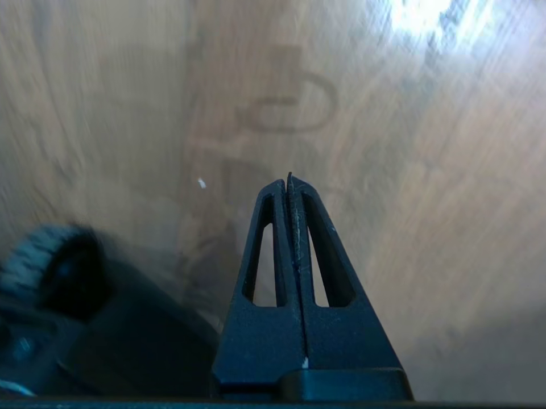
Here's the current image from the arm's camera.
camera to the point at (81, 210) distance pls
500 millimetres
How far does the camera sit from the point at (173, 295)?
553 millimetres
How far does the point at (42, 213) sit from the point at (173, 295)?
228 millimetres
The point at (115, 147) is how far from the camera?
445 millimetres
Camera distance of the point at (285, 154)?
417 millimetres
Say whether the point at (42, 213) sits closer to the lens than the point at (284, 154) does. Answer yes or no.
no
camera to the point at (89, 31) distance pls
381 millimetres
